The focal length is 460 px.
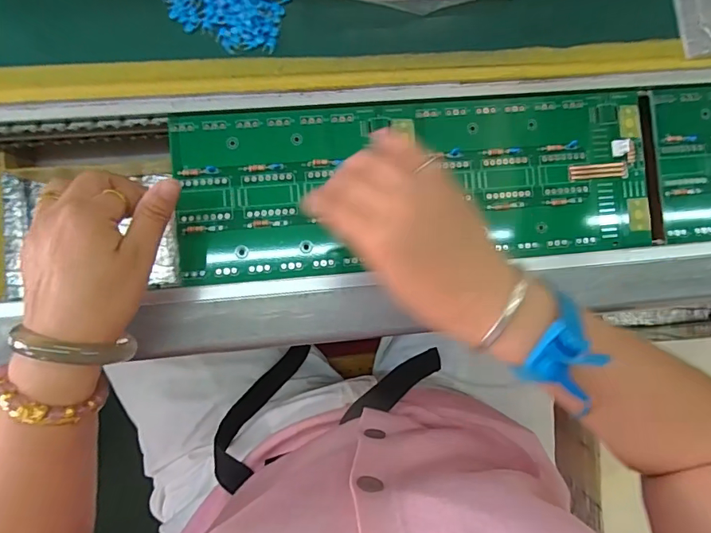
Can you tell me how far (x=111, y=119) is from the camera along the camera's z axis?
0.35 m

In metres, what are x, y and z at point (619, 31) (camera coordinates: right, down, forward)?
(0.211, -0.189, 0.354)

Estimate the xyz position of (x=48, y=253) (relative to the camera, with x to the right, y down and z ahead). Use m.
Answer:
(-0.170, -0.007, 0.270)

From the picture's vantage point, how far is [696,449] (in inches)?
10.24

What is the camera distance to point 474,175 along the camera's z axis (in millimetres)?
346

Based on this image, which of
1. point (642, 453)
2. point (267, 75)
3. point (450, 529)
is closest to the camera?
point (450, 529)

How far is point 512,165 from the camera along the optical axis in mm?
346

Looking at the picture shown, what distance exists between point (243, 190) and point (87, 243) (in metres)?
0.11

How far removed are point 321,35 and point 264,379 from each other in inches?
12.95

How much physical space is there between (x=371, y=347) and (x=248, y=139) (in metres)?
0.35

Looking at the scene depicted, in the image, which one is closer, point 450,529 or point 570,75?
point 450,529

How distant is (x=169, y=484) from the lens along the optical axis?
50.5 cm

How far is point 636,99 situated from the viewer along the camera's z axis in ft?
1.14

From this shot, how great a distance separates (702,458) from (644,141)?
0.23 m

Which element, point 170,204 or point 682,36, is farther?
point 682,36

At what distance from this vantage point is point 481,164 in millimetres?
346

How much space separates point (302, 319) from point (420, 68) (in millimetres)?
202

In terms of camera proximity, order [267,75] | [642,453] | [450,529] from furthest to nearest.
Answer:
[267,75]
[642,453]
[450,529]

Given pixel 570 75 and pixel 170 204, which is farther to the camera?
pixel 570 75

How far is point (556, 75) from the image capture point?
1.107 feet

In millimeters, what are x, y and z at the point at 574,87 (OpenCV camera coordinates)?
(169, -138, 344)

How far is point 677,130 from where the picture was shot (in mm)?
349

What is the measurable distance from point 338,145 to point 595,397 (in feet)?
0.80
